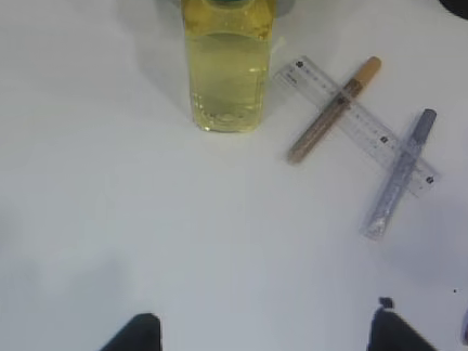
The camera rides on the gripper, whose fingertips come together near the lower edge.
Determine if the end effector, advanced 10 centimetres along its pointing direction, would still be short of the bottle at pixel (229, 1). Yes.
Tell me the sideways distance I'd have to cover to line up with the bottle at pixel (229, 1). Left by 20 millimetres.
